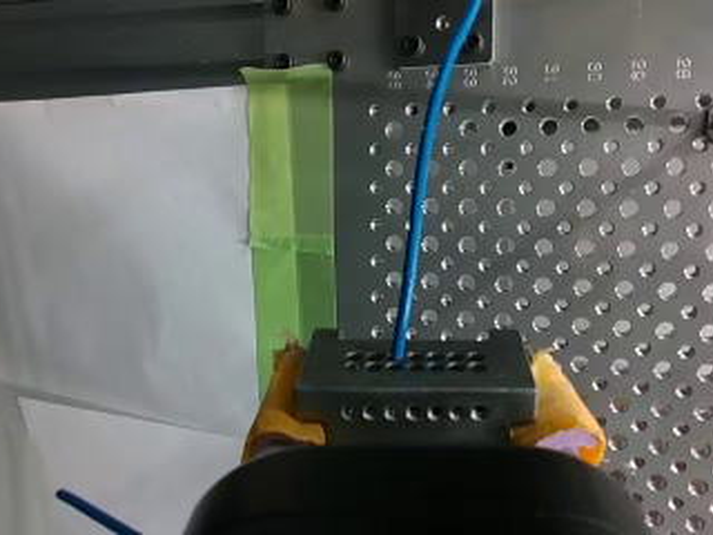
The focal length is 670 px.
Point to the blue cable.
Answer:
[415,226]

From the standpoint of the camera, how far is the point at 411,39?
34.1 cm

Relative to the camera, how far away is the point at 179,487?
0.438 metres

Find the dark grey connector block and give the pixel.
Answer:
[415,371]

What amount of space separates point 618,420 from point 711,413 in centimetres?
4.5

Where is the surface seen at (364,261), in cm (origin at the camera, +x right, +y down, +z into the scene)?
(0.4, -0.3, 37.1)

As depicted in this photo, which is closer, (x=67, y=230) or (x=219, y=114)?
(x=219, y=114)

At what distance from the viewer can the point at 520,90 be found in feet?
1.089

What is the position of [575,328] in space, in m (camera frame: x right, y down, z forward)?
(0.114, 0.032, 0.340)

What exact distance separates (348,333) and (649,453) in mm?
172

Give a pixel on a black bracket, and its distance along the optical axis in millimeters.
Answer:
(442, 25), 335 millimeters

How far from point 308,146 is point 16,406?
0.287 m

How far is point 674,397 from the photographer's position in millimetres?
327

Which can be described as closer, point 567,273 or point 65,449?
point 567,273

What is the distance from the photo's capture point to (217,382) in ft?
1.354

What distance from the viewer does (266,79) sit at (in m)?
0.373

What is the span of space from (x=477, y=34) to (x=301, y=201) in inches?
5.04

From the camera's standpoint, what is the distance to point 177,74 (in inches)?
15.68

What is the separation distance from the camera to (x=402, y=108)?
0.352m

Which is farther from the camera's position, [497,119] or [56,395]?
[56,395]
